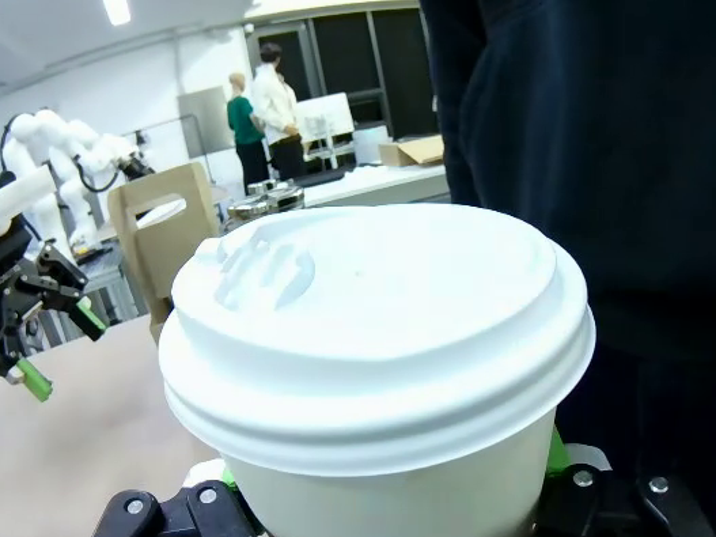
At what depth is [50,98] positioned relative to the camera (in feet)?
16.741

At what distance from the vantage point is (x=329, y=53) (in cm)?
620.5

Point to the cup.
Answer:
[372,384]

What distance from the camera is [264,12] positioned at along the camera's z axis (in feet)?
18.308

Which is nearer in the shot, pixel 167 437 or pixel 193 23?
pixel 167 437

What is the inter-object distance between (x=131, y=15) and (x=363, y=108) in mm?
3364

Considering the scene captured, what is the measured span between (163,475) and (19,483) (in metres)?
0.181

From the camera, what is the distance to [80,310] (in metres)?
0.431

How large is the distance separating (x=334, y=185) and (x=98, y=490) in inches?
54.29

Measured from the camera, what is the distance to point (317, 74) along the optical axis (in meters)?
6.198

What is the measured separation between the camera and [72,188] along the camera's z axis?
236.6cm

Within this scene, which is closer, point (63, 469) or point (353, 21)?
point (63, 469)

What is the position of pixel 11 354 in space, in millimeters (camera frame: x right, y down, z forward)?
(-290, 68, 339)

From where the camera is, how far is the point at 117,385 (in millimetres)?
551

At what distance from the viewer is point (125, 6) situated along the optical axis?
149.92 inches

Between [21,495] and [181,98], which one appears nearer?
[21,495]

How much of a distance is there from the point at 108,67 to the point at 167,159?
1461 millimetres

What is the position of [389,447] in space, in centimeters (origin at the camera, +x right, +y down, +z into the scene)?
(0.5, 2.7, 7.2)
